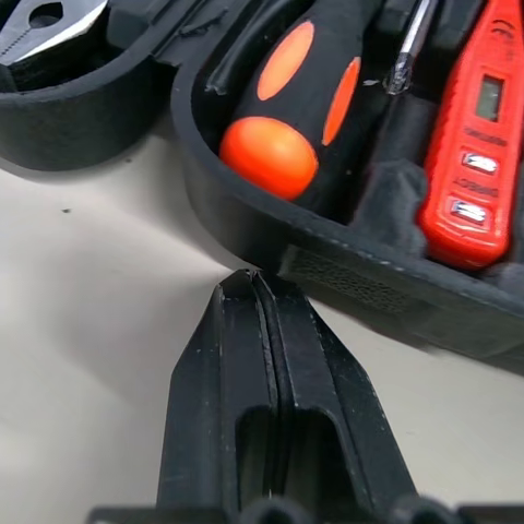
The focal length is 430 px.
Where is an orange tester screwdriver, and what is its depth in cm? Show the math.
Pixel: (472, 166)
Opposite edges: (435, 127), (522, 138)
Span in pixels = √((522 − 435)² + (138 − 127)²) = 88 px
Real span ≈ 1.9 cm
Distance = focal length × real span ÷ span in pixels = 430 × 1.9 ÷ 88 = 9.3 cm
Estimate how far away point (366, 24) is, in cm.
10.4
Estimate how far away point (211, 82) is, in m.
0.09
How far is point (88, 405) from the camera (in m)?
0.09
